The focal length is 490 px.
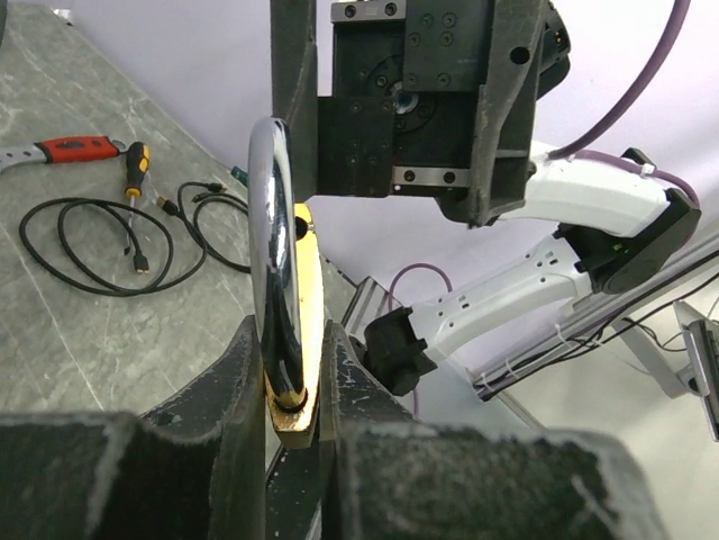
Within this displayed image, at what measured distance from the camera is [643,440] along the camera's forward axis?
1084 mm

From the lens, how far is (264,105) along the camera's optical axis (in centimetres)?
81.1

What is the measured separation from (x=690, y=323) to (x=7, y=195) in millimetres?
833

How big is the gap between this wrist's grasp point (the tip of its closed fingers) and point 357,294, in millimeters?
706

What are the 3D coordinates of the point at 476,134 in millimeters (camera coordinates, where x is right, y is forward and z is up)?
(47, 200, 55)

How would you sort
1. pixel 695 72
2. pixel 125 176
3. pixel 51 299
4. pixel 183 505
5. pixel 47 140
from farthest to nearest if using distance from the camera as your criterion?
pixel 695 72 > pixel 125 176 > pixel 47 140 > pixel 51 299 > pixel 183 505

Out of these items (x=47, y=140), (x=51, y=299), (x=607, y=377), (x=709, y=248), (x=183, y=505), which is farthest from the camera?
(x=607, y=377)

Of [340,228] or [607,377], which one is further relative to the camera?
[607,377]

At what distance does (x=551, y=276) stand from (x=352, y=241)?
433 mm

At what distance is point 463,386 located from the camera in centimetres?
90.4

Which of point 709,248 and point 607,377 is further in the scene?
point 607,377

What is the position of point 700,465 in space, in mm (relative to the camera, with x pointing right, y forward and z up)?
(719, 1074, -413)

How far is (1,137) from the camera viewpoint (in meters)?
0.53

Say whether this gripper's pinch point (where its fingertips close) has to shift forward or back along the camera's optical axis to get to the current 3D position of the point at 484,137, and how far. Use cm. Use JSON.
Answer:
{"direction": "forward", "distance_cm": 5.0}

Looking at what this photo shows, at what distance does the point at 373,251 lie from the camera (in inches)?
35.06

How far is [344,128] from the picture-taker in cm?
24.4

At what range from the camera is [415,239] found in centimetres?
85.9

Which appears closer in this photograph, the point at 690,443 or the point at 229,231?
the point at 229,231

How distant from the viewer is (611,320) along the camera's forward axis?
811mm

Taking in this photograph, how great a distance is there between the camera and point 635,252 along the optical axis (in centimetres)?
48.0

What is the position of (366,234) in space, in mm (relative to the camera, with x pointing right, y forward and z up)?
(11, 877, 63)

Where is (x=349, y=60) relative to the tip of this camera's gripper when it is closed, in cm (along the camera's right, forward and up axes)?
(1.3, 10.1, 12.6)

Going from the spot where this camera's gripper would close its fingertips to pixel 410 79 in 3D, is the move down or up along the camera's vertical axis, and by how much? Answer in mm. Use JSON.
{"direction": "up", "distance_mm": 109}

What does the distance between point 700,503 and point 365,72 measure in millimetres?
1296

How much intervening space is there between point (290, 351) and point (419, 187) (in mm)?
166

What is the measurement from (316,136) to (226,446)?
0.20 m

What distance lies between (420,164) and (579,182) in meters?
0.22
